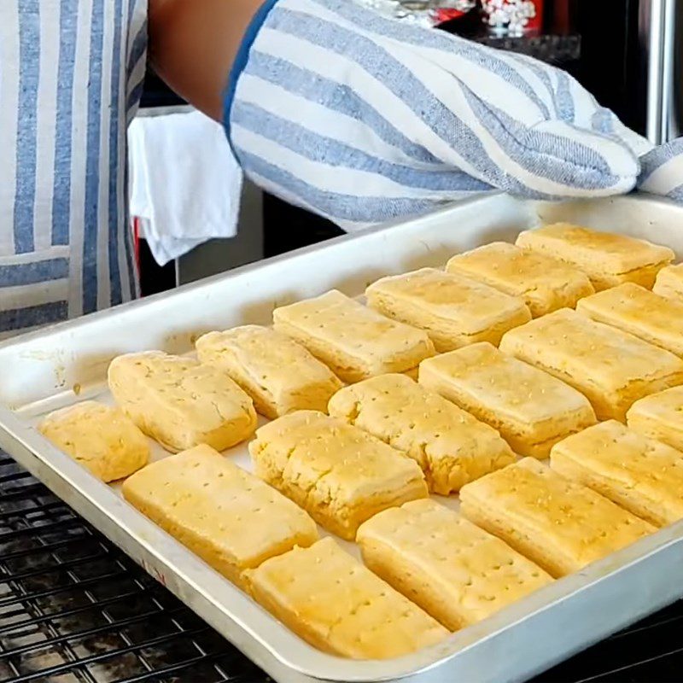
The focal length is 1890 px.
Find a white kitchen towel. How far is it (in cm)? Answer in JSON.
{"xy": [181, 183], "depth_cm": 274.9}
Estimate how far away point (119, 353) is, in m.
1.495
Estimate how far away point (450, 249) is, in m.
1.646
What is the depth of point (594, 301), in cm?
154.5
